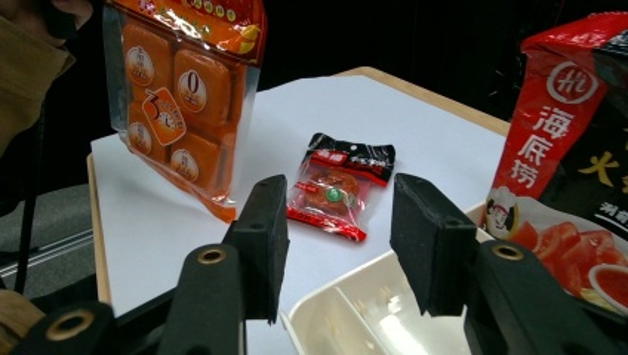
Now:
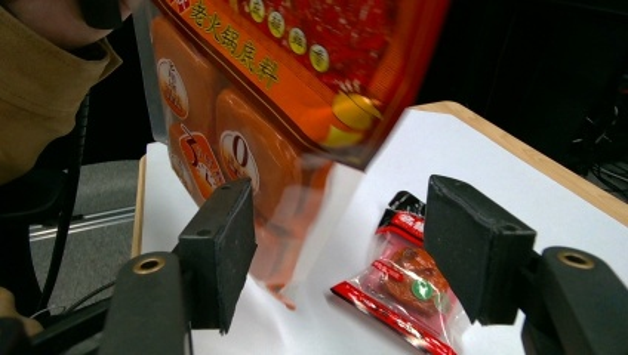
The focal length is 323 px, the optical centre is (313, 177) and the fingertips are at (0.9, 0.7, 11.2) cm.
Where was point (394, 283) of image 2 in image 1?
[313, 195]
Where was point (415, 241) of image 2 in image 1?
[329, 166]
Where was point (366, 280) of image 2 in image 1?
[293, 199]
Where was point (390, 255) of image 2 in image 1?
[309, 178]
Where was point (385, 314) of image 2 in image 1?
[308, 217]
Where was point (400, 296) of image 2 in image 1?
[318, 203]
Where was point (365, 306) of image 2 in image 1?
[292, 216]
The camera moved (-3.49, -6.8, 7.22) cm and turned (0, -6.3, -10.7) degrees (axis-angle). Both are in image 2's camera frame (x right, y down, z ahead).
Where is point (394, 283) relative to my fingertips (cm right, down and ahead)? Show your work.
In image 1: (313, 195)
Lens distortion: small
With the camera's turn undone = (313, 195) rotated by (0, 6.3, 10.7) degrees = (345, 198)
Parallax in y = 198 − 283 = -85 px
Pixels from centre = 198 − 177 = 21 px
Depth = (focal length × move down − pixels from centre × move ahead) / parallax = (323 × (-6.8) − 21 × 7.22) / (-85) = (-2196.4 − 151.62) / (-85) = -2348.02 / (-85) = 27.6 cm
Right of the camera = (x − centre x) × depth / focal length = (394 − 313) × 27.6 / 323 = 6.9 cm
Down from the camera = (y − centre y) × depth / focal length = (283 − 177) × 27.6 / 323 = 9.1 cm
Offset = (right, down, depth) − fingertips = (6.9, 9.1, 27.6) − (0.9, 0.7, 11.2) = (6.0, 8.4, 16.4) cm
Would closing now pinch that exact spot? no
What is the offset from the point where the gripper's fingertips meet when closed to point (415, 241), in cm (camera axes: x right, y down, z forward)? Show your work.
In image 1: (329, 166)
Lens distortion: small
With the camera's turn undone = (329, 166) rotated by (0, 6.3, 10.7) degrees = (367, 172)
Parallax in y = 172 − 241 = -69 px
Pixels from centre = 172 − 177 = -5 px
Depth = (focal length × move down − pixels from centre × move ahead) / parallax = (323 × (-6.8) − (-5) × 7.22) / (-69) = (-2196.4 − (-36.1)) / (-69) = -2160.3 / (-69) = 31.3 cm
Right of the camera = (x − centre x) × depth / focal length = (415 − 313) × 31.3 / 323 = 9.9 cm
Down from the camera = (y − centre y) × depth / focal length = (241 − 177) × 31.3 / 323 = 6.2 cm
Offset = (right, down, depth) − fingertips = (9.9, 6.2, 31.3) − (0.9, 0.7, 11.2) = (9.0, 5.5, 20.1) cm
Would closing now pinch that exact spot? no
